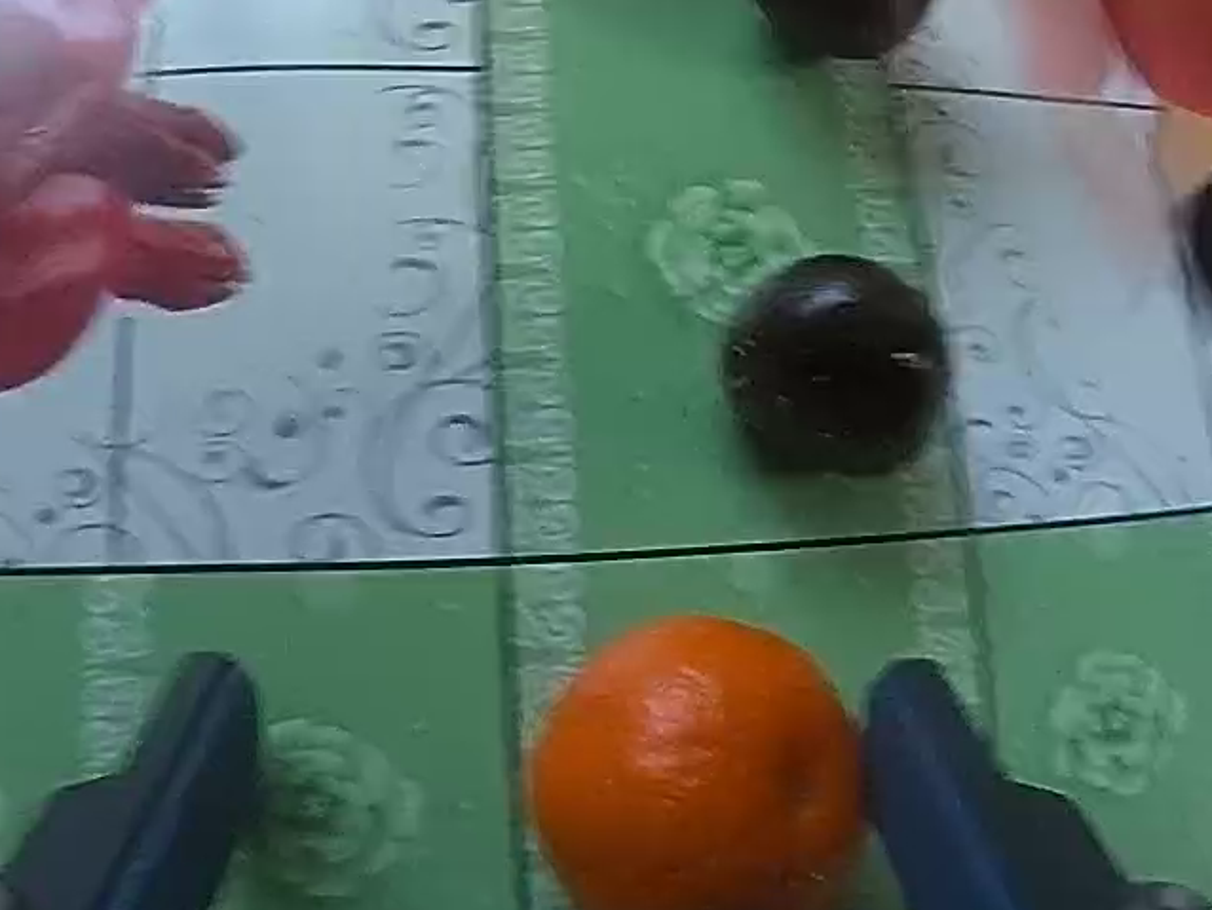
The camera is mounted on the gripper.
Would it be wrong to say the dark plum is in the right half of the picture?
no
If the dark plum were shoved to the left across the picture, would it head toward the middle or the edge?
the middle
